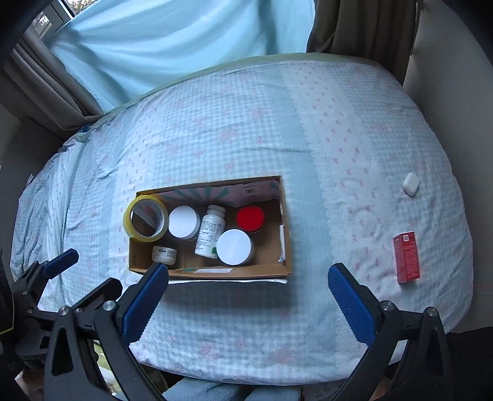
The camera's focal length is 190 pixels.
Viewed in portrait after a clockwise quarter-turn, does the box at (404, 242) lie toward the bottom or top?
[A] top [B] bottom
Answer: B
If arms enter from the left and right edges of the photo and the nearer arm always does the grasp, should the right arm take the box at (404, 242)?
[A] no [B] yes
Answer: B
